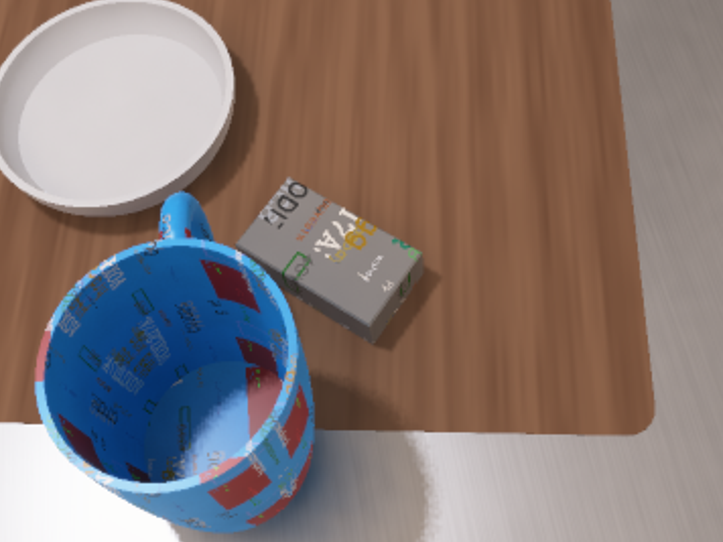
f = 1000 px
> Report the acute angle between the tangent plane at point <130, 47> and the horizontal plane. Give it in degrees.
0
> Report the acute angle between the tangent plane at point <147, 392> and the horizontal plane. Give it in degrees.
82
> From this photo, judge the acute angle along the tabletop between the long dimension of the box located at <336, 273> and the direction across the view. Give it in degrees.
34
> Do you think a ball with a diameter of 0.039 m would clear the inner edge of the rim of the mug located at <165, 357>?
yes
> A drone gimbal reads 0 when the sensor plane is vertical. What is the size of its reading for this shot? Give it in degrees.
65
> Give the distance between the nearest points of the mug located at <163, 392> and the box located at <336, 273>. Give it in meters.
0.013
